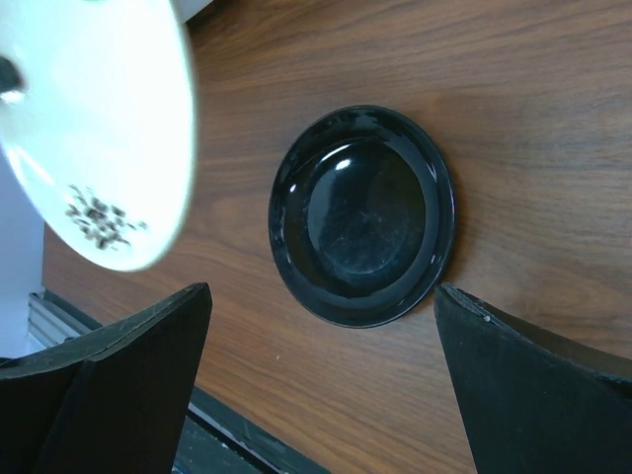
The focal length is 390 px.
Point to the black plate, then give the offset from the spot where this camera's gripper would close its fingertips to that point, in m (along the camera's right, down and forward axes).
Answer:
(362,215), offset (0.029, -0.037, 0.125)

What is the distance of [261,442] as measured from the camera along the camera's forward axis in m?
0.35

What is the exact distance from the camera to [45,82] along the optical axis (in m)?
0.18

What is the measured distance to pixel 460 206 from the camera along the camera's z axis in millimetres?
236

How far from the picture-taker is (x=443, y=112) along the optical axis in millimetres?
242

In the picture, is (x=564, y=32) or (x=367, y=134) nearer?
(x=564, y=32)

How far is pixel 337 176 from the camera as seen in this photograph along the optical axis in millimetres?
287

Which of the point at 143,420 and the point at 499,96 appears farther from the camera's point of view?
the point at 499,96

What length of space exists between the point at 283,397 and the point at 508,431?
0.27 metres

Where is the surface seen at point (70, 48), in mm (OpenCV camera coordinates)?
(-106, -81, 160)

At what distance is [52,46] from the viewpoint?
0.17 metres

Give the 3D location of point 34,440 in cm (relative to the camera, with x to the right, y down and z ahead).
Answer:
(-4.6, 3.2, 6.1)

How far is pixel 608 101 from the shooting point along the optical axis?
19.1 cm

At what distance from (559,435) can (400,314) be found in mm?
170

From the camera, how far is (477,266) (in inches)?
9.09

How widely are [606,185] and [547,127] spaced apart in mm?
42

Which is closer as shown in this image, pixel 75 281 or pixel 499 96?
pixel 499 96

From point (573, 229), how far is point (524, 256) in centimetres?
2.7
